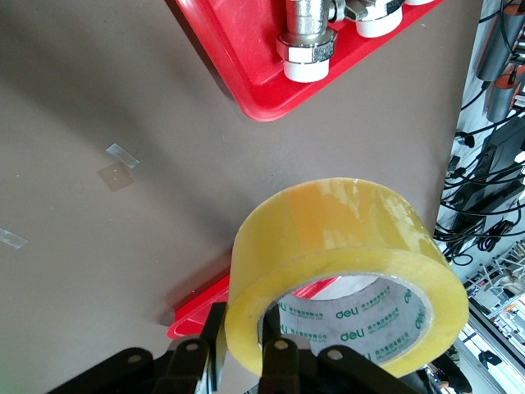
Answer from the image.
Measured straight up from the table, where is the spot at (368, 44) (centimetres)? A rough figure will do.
3 centimetres

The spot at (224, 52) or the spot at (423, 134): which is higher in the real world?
The spot at (224, 52)

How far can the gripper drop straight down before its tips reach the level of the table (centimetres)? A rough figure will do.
20 centimetres

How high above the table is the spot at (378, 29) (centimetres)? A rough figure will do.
4 centimetres

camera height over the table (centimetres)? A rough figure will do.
26 centimetres

